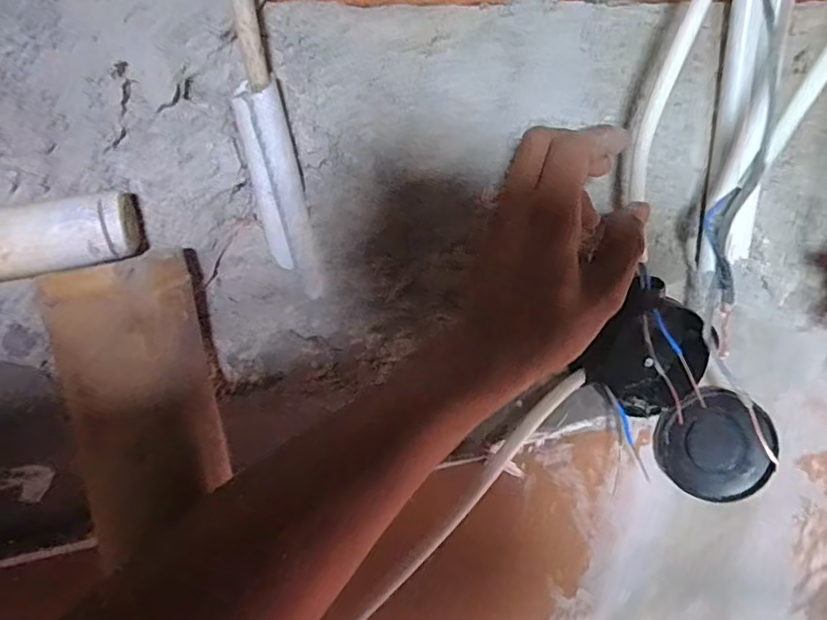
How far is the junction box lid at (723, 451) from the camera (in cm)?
43.0
